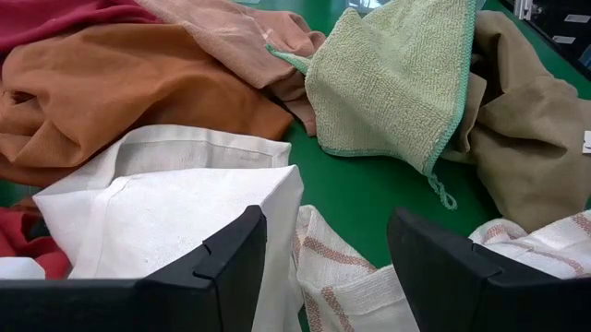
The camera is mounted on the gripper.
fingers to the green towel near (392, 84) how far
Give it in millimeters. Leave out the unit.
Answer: 134
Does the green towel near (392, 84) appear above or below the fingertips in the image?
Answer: above
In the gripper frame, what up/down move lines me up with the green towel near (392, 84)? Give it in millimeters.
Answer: 41 up
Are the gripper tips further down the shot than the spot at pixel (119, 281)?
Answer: no
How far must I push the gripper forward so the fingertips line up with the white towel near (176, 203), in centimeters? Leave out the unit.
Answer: 3.9
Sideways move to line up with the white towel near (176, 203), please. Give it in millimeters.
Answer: 71 to the left
